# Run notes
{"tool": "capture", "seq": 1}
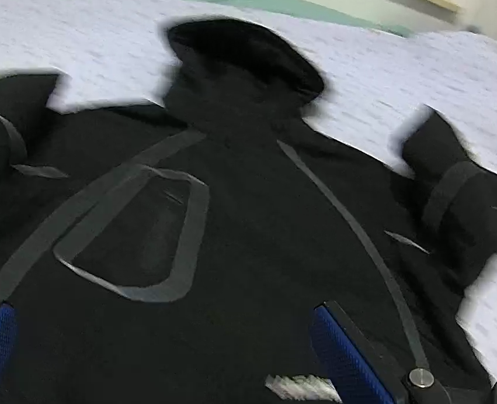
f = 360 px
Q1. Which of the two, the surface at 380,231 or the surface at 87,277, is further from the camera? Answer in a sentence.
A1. The surface at 380,231 lies farther out.

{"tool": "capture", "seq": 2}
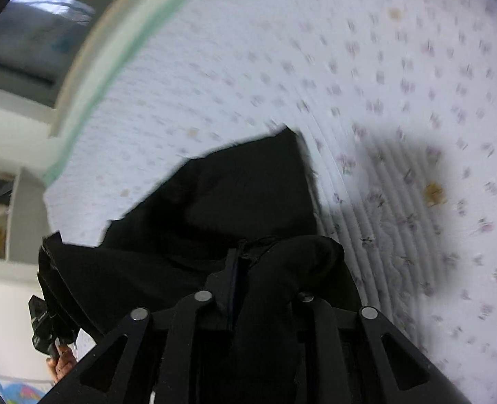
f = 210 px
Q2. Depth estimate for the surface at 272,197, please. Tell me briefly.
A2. Close to 205 millimetres.

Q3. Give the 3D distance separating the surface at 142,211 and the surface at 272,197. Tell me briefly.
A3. Somewhere around 149 millimetres.

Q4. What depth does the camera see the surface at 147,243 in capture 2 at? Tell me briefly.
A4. Looks like 220 millimetres.

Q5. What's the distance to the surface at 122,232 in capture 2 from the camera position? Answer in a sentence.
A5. It's roughly 218 millimetres from the lens.

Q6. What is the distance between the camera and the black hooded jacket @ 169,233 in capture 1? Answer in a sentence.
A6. The black hooded jacket @ 169,233 in capture 1 sits about 332 millimetres away.

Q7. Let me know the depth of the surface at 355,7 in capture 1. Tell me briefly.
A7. Estimated at 909 millimetres.

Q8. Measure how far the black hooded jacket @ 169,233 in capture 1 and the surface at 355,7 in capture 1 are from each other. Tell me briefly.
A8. approx 922 millimetres

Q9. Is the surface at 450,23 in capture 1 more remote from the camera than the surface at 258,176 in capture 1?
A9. yes

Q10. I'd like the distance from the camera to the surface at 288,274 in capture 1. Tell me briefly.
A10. Looks like 333 millimetres.

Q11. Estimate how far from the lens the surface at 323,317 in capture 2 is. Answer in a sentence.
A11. It's about 65 millimetres away.

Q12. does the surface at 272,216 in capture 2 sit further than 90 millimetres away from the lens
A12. yes

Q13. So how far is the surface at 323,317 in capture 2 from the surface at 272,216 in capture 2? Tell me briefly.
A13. Best guess: 138 millimetres.

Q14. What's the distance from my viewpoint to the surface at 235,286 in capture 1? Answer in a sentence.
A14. The surface at 235,286 in capture 1 sits about 308 millimetres away.

